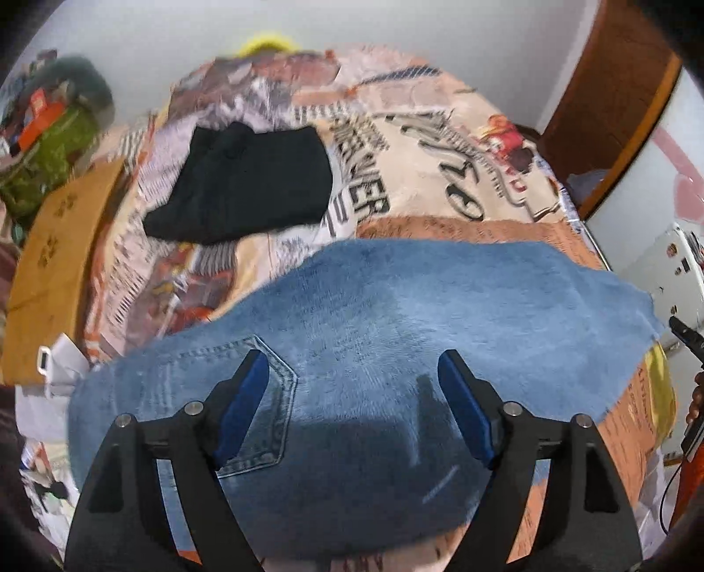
pixel (x=244, y=461) vs the bed at (x=440, y=145), which is further away
Reply in plain English.
Answer: The more distant is the bed at (x=440, y=145).
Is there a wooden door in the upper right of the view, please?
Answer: Yes, there is.
Give me the depth of pixel (x=470, y=307). Reply in plain English.
Answer: The depth is 7.6 inches.
How far back from the lens is pixel (x=482, y=108)? Reply in plain English.
Answer: About 17.9 inches from the camera.
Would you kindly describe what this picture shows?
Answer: Two dark grippers with blue pads reach over a bed with a patterned cover, on which lie a large piece of blue denim and a folded black cloth, with assorted household items around the edges.
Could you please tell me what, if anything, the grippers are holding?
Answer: Nothing; they appear empty.
